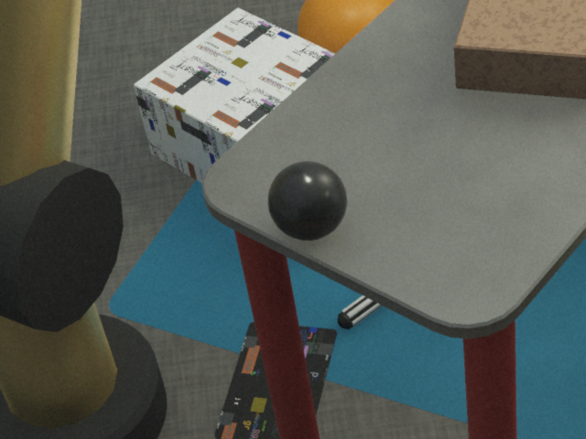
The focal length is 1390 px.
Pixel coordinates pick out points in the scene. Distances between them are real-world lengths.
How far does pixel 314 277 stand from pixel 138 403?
152 millimetres

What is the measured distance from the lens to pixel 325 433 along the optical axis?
774 millimetres

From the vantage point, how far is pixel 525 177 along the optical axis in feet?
1.819

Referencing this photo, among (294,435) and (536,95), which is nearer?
(536,95)

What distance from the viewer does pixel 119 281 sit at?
875mm

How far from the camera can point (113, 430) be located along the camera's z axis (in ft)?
2.458

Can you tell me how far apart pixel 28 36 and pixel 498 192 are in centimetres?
22.6

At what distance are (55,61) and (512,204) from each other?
0.227m

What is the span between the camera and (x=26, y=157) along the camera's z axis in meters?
0.648

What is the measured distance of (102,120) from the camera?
0.988 m

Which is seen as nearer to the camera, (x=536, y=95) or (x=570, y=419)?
(x=536, y=95)

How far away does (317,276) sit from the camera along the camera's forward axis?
85.7cm

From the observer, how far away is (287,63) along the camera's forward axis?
0.906m

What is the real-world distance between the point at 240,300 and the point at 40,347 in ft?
0.565

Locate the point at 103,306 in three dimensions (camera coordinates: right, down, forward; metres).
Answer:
(-0.118, 0.054, 0.861)

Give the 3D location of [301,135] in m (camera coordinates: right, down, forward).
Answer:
(0.004, -0.035, 0.589)

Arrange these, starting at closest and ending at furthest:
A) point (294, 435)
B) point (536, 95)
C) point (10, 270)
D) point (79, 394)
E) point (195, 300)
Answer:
1. point (536, 95)
2. point (10, 270)
3. point (294, 435)
4. point (79, 394)
5. point (195, 300)

